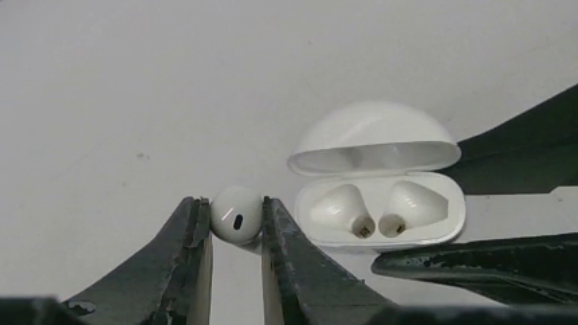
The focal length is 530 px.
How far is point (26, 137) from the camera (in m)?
0.486
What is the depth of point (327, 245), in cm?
15.3
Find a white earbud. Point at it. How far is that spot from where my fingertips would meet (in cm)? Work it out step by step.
Where the fingertips would meet: at (236, 211), depth ≈ 14.9 cm
White earbud: at (238, 208), depth ≈ 14.2 cm
Ahead = object depth − fingertip depth = 14.2 − 14.9 = -0.7 cm
Right of the fingertips ≈ 0.0 cm
Down from the fingertips ≈ -0.2 cm
Distance = √(ahead² + right² + down²) = √((-0.7)² + 0.0² + (-0.2)²) = 0.7 cm
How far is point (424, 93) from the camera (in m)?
0.397
